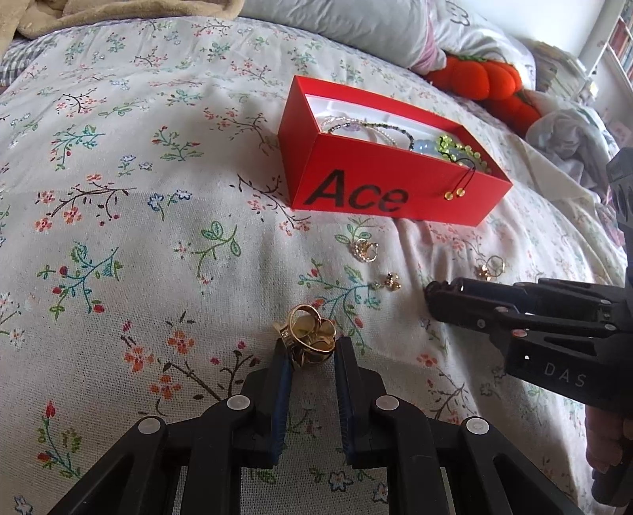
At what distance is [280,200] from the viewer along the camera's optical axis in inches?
7.09

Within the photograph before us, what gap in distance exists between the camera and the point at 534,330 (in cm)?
10.6

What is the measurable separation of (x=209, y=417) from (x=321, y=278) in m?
0.097

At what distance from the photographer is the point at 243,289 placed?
13.2 centimetres

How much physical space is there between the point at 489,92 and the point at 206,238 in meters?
0.930

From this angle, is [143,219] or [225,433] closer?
[225,433]

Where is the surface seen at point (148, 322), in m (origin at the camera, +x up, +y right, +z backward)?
(-0.023, -0.069, -0.103)

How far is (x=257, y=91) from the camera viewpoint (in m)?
0.293

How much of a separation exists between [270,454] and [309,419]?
42mm

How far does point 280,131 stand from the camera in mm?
217

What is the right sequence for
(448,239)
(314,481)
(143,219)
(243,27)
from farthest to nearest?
(243,27) → (448,239) → (143,219) → (314,481)

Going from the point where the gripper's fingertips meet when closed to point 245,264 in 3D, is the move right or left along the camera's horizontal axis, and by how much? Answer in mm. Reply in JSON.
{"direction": "left", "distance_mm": 35}

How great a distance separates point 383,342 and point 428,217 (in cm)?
12.4

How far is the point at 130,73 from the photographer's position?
0.757 ft

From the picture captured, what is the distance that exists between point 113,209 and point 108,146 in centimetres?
6.9

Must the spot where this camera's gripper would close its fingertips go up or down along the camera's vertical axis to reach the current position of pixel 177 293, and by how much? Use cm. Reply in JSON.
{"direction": "up", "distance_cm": 2.3}

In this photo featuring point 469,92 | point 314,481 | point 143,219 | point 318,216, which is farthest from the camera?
point 469,92

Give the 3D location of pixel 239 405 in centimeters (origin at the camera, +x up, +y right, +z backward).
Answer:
(-4.1, -2.3, -7.6)

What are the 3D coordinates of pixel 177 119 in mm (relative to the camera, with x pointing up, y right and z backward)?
(119, -113, -193)

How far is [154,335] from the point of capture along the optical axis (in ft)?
0.333

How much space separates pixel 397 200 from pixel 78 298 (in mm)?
199

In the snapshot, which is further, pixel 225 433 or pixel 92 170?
pixel 92 170

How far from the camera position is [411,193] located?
192 mm

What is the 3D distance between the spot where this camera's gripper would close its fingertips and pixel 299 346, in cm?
1.8

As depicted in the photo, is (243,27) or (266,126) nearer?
(266,126)

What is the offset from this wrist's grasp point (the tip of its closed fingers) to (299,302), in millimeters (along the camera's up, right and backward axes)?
(17, -8, -9)

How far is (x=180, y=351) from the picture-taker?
0.338 feet
